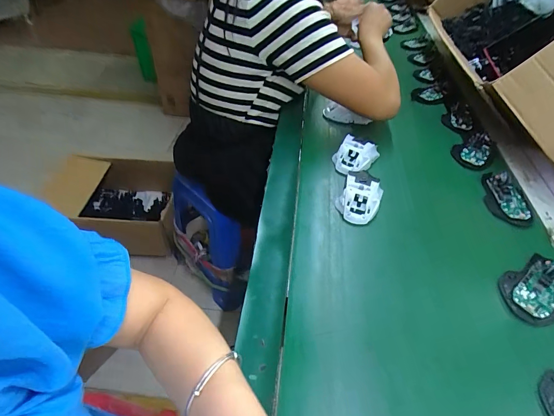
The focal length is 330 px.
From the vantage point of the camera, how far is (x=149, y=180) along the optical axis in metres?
1.402

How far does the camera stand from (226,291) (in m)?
1.073

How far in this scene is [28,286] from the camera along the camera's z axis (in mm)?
213

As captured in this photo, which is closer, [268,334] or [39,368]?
[39,368]

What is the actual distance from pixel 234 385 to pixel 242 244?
0.761 meters

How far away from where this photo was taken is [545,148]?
0.592 metres

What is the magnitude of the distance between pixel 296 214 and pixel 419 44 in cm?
82.2

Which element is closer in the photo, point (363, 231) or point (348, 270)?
point (348, 270)

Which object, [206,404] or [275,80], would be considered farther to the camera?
[275,80]

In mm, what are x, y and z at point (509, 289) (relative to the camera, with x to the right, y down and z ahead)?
(312, 110, 445)

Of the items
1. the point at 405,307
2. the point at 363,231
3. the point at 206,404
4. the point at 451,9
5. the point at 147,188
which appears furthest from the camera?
the point at 147,188

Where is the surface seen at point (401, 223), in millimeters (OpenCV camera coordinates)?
(193, 24, 515)

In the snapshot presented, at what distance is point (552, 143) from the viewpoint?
589 mm

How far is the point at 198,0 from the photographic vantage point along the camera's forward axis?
125.0 cm

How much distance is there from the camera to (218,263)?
42.49 inches

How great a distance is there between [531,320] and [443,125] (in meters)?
0.440

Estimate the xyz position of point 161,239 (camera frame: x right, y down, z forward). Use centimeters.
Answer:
(-40.5, 11.1, 115.9)

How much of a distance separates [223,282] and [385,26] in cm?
83.9

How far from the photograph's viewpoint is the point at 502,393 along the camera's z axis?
1.191 feet

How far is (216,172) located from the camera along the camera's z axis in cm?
88.3

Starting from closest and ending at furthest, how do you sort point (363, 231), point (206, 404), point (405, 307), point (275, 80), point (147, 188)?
point (206, 404) < point (405, 307) < point (363, 231) < point (275, 80) < point (147, 188)

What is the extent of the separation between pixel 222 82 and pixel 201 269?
0.654 m

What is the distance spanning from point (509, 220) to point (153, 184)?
50.29 inches
